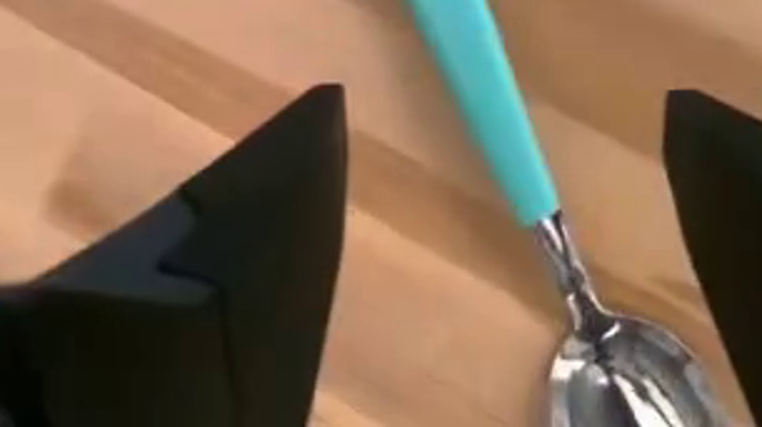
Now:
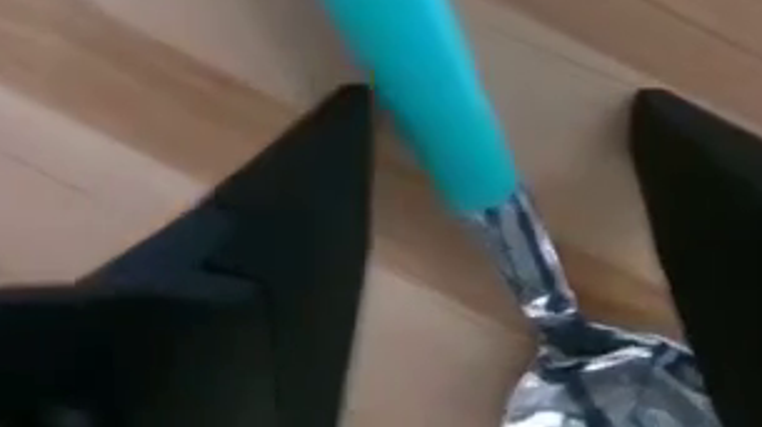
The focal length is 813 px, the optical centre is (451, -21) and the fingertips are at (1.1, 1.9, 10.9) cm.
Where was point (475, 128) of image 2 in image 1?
[531, 163]
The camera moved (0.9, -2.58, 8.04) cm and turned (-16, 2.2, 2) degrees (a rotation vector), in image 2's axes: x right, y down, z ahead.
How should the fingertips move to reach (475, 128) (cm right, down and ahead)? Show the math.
Match in image 1: (531, 163)
Lens distortion: small
Without the rotation = (531, 163) rotated by (16, -2.2, -2) degrees = (500, -70)
Shift in y = -70 - 128 = -198 px
Pixels from centre = -70 - (-21) = -49 px
Depth = (focal length × move down - pixels from centre × move ahead) / shift = (813 × (-2.58) - (-49) × 8.04) / (-198) = (-2097.54 - (-393.96)) / (-198) = -1703.58 / (-198) = 8.6 cm
Right of the camera = (x - centre x) × depth / focal length = (475 - 451) × 8.6 / 813 = 0.3 cm
Down from the camera = (y - centre y) × depth / focal length = (128 - (-21)) × 8.6 / 813 = 1.6 cm
From the fingertips = (right, down, depth) - fingertips = (0.3, 1.6, 8.6) - (1.1, 1.9, 10.9) = (-0.8, -0.3, -2.3) cm
Between the fingers? maybe
